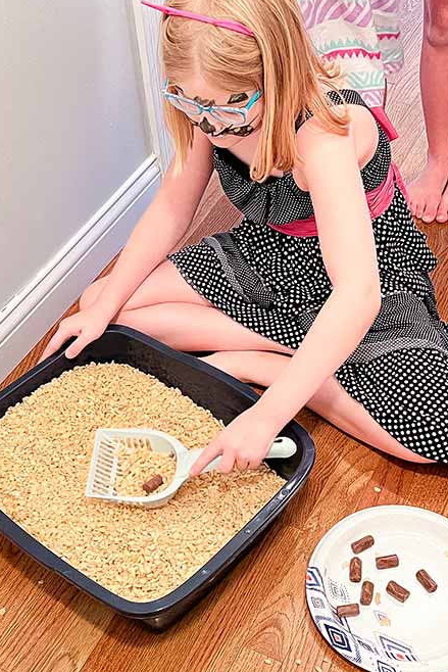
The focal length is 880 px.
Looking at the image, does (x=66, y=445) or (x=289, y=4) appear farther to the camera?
(x=66, y=445)

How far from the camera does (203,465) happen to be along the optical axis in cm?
117

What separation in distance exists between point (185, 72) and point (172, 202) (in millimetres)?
386

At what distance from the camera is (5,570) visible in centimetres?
124

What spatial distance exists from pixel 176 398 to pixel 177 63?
1.71 feet

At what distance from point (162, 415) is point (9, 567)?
0.31 metres

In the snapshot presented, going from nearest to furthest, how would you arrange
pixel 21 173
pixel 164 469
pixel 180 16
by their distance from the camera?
pixel 180 16
pixel 164 469
pixel 21 173

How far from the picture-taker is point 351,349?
122 cm

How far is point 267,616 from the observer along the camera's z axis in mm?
1166

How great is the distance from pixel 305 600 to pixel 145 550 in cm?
23

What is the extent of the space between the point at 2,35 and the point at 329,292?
65 cm

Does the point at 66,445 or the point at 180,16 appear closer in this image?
the point at 180,16

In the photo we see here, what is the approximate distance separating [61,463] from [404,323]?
0.56 metres

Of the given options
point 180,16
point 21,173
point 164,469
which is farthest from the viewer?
point 21,173

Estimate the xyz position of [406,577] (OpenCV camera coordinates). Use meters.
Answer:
(0.25, 0.33, 1.20)

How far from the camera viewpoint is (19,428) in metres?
1.32

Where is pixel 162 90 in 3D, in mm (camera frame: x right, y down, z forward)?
(-80, -322, 1147)

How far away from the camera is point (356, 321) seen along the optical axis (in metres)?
1.20

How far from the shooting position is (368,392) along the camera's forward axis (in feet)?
4.35

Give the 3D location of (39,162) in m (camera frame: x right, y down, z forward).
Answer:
(-0.32, -0.30, 1.51)

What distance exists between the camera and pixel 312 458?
3.93 feet

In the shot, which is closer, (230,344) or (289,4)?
(289,4)

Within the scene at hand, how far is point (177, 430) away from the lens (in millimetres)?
1328
